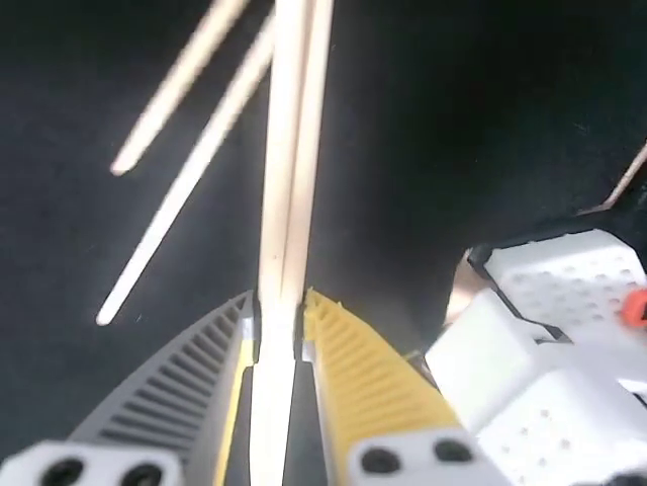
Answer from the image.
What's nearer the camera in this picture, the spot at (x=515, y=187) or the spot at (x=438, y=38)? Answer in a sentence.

The nearer to the camera, of the spot at (x=515, y=187) and the spot at (x=438, y=38), is the spot at (x=438, y=38).

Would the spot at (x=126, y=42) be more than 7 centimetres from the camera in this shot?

Yes

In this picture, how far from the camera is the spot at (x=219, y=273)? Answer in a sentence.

From where the picture was taken, the spot at (x=219, y=273) is about 20.3 centimetres away.

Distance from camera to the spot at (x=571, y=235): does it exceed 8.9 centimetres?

Yes

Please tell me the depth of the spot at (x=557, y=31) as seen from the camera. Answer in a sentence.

Seen from the camera, the spot at (x=557, y=31) lies at a depth of 16.6 centimetres.

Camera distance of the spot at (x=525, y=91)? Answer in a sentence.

The range from the camera to the spot at (x=525, y=91) is 17.6 centimetres.

